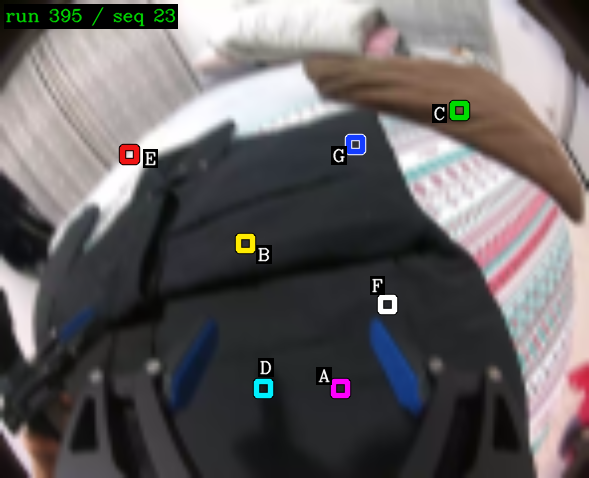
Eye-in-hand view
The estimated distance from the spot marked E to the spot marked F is 124.9 cm.
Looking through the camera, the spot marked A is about 11.4 cm away.
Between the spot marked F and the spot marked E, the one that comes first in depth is the spot marked F.
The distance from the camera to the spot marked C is 19.8 cm.
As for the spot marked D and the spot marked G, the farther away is the spot marked G.
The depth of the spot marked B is 17.1 cm.
